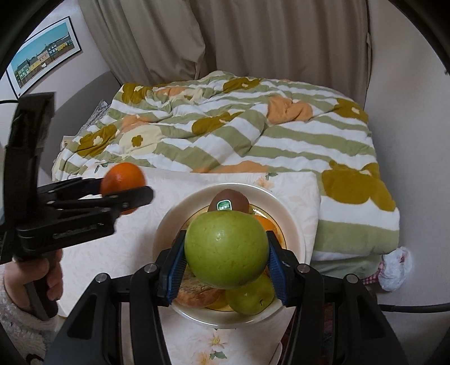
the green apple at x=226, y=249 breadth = 0.048 meters
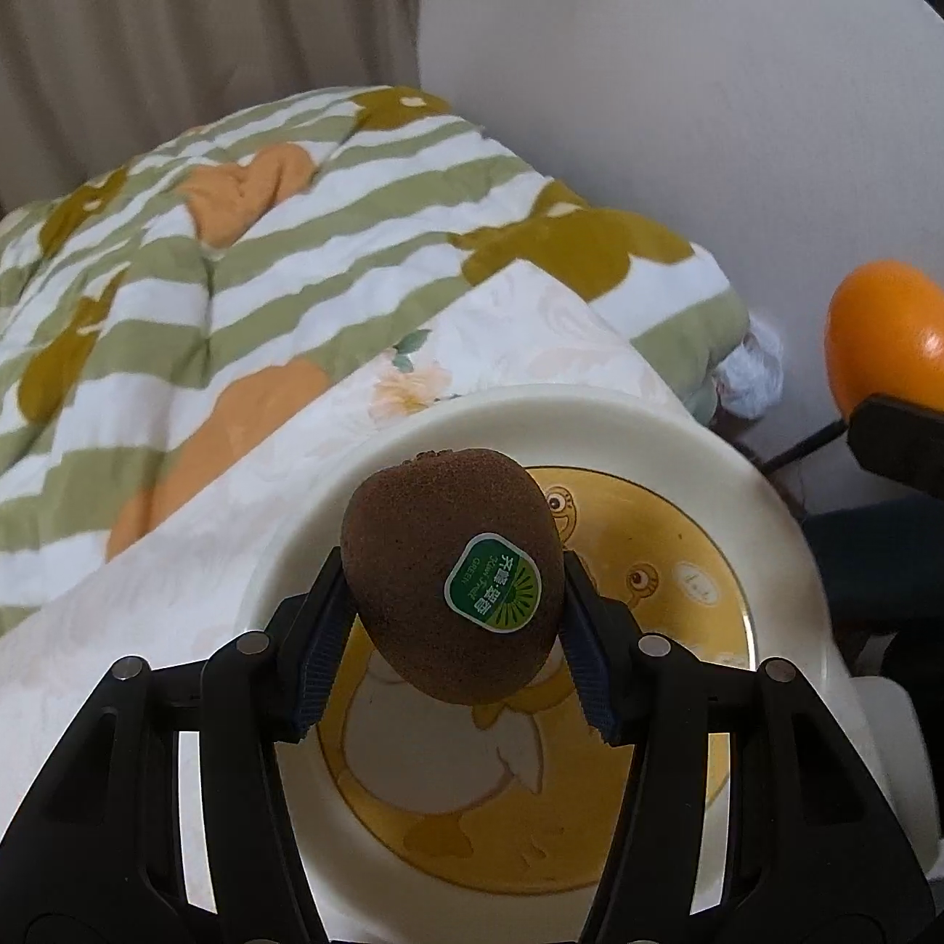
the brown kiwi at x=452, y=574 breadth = 0.046 meters
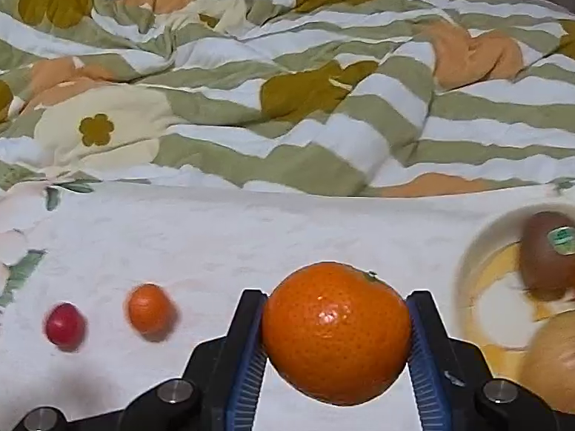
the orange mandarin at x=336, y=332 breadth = 0.037 meters
